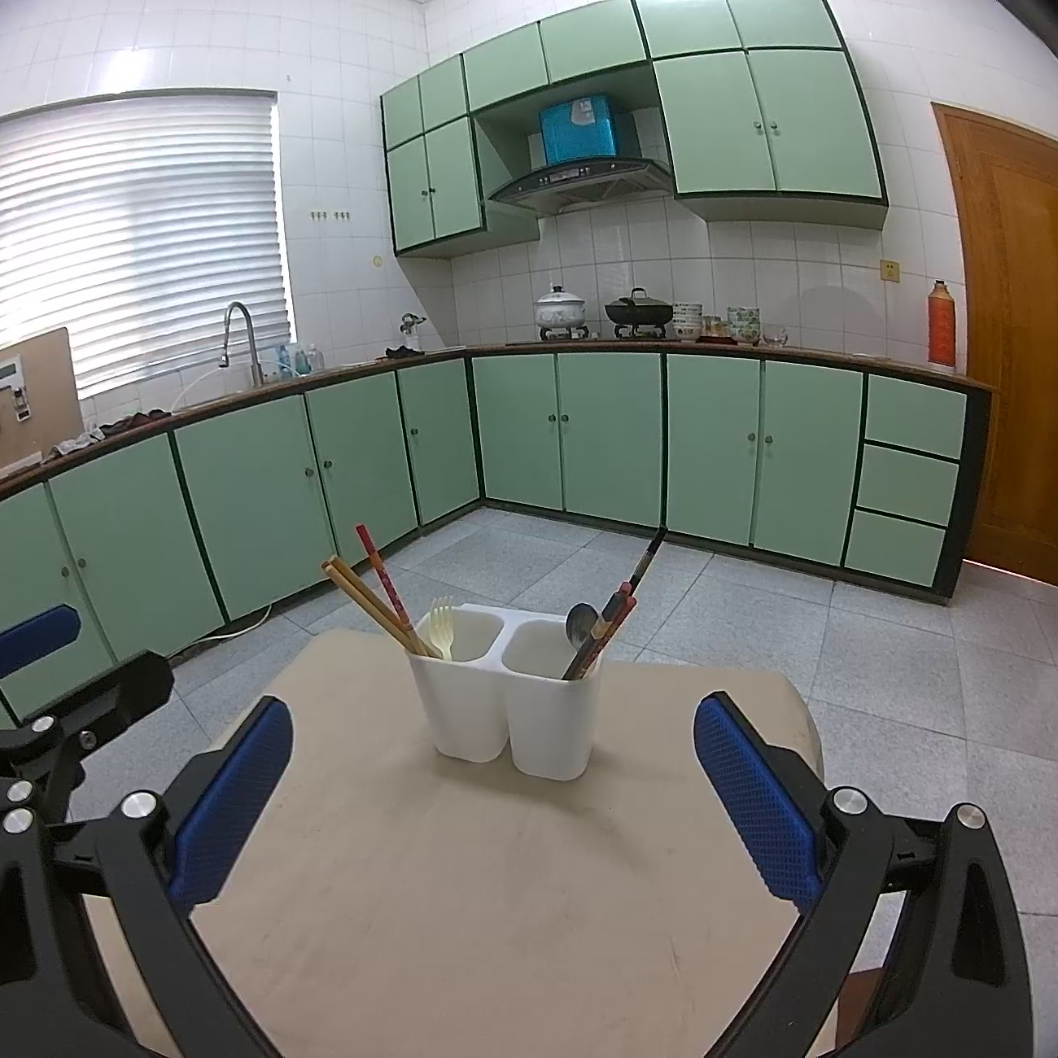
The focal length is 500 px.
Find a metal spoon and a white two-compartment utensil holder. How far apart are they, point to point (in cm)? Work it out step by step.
Metal spoon: pixel (575, 618), depth ≈ 37.5 cm
White two-compartment utensil holder: pixel (499, 688), depth ≈ 35.5 cm
Offset across the image ≈ 7.6 cm
Depth offset = 37.5 - 35.5 = 2.0 cm
Total distance = √(offset across the image² + depth offset²) = √(7.6² + 2.0²) = 7.9 cm
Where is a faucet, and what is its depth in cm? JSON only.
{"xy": [232, 306], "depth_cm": 153.3}
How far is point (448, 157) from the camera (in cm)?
181.9
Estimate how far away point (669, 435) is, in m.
1.72
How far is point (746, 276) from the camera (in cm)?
169.3
